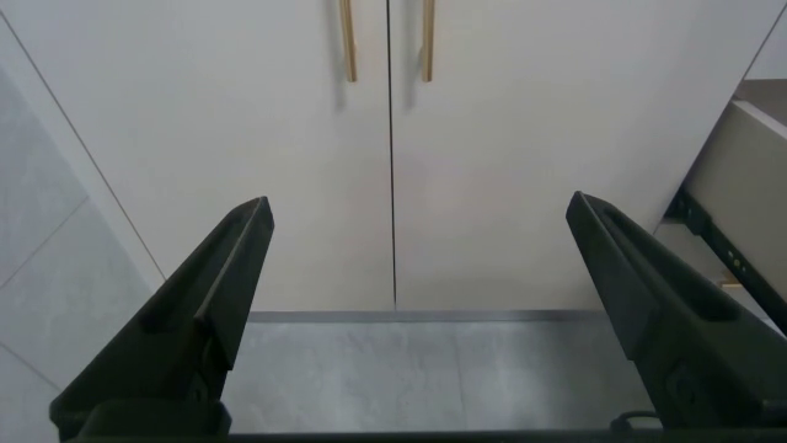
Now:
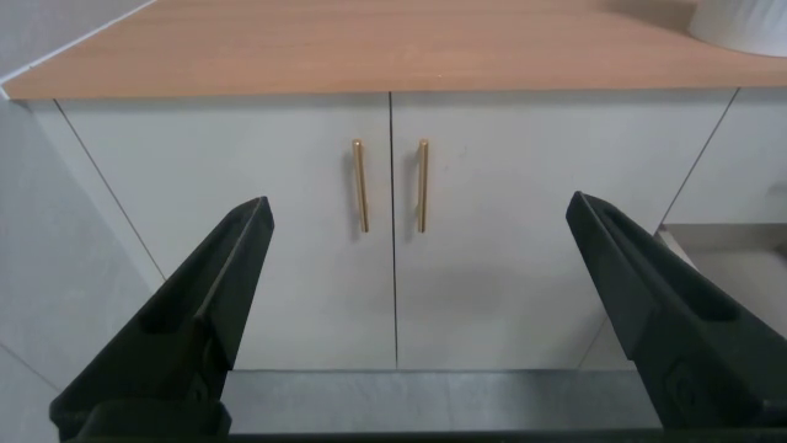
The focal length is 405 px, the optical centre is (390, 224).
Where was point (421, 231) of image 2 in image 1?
[426, 82]
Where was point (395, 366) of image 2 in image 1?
[393, 308]
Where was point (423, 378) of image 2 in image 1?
[426, 327]
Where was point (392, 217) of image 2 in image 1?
[388, 64]
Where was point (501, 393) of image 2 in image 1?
[517, 343]
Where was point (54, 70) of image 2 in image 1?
out of view
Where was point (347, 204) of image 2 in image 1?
[328, 42]
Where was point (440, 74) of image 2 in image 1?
out of view
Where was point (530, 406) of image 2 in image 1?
[553, 358]
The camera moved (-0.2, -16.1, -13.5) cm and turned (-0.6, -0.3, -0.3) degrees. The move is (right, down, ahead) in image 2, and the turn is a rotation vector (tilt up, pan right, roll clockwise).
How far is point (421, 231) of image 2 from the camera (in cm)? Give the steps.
Same point in image 1: (426, 82)
Lens distortion: small
With the camera's turn undone = (426, 82) rotated by (0.6, 0.3, 0.3) degrees = (429, 77)
Disparity in y = 77 - 231 = -154 px
Pixels from centre = 77 - 224 = -147 px
Depth = (focal length * move down - pixels from centre * move ahead) / disparity = (405 * (-16.1) - (-147) * (-13.5)) / (-154) = (-6520.5 - 1984.5) / (-154) = -8505 / (-154) = 55.2 cm
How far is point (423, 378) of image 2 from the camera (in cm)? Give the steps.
Same point in image 1: (426, 327)
Lens distortion: small
With the camera's turn undone = (426, 327) rotated by (0.6, 0.3, 0.3) degrees = (428, 323)
Disparity in y = 323 - 378 = -55 px
Pixels from centre = 323 - 224 = 99 px
Depth = (focal length * move down - pixels from centre * move ahead) / disparity = (405 * (-16.1) - 99 * (-13.5)) / (-55) = (-6520.5 - (-1336.5)) / (-55) = -5184 / (-55) = 94.3 cm
